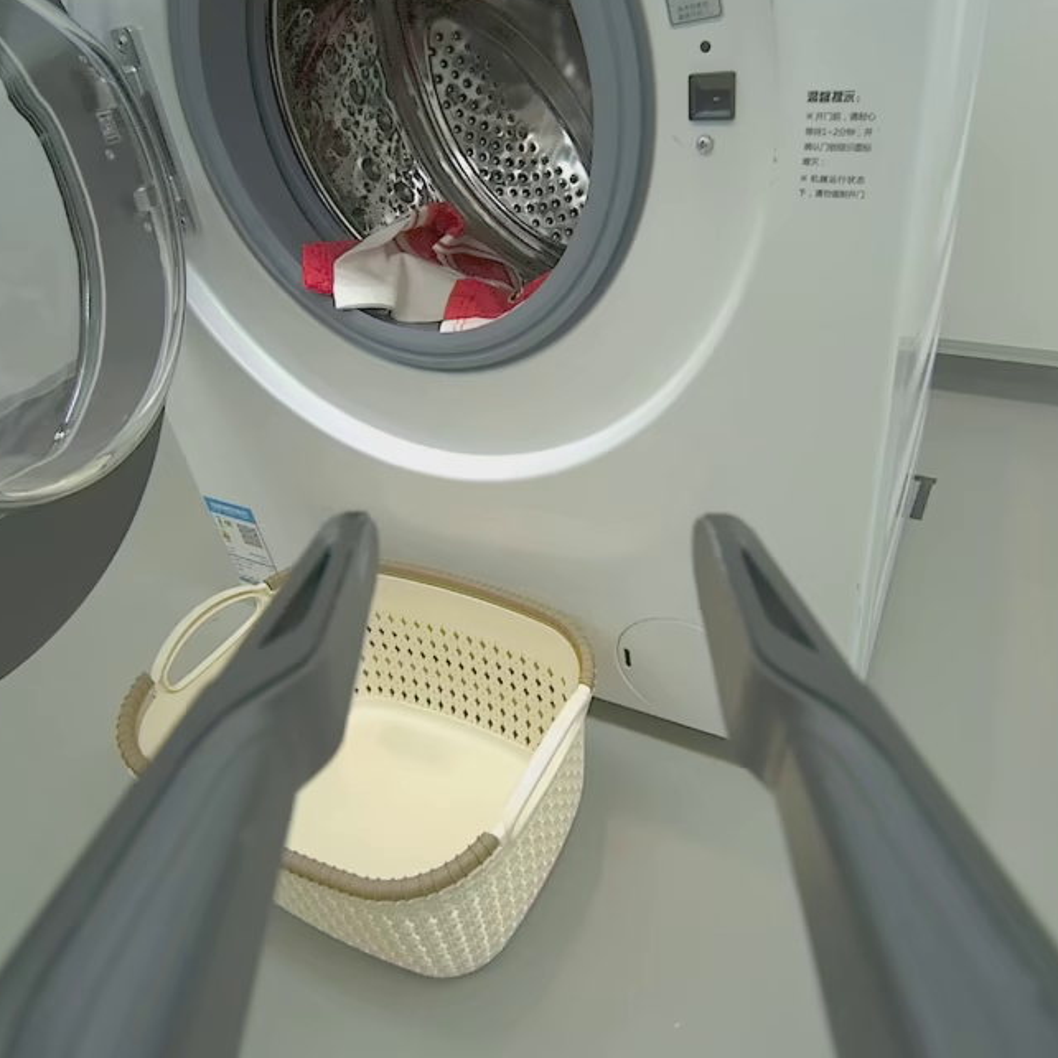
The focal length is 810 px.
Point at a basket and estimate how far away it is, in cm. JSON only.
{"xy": [432, 816], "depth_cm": 58.7}
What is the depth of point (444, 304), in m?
0.56
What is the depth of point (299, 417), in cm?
60.3
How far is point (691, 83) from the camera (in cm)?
36.9
